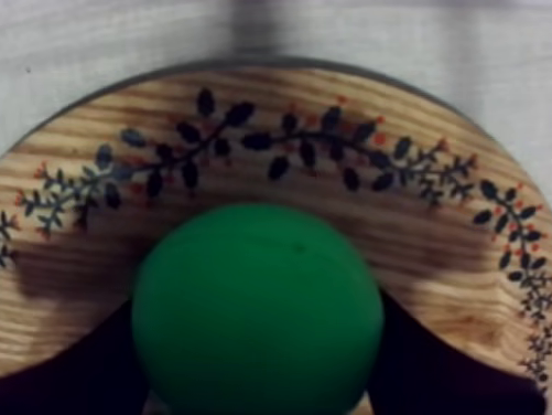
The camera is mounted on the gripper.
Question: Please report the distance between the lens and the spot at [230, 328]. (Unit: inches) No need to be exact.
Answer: Its depth is about 3 inches.

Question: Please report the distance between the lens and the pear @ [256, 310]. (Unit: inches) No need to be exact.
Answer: Its depth is about 3 inches.

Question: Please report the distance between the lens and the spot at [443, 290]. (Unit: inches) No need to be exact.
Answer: Its depth is about 6 inches.

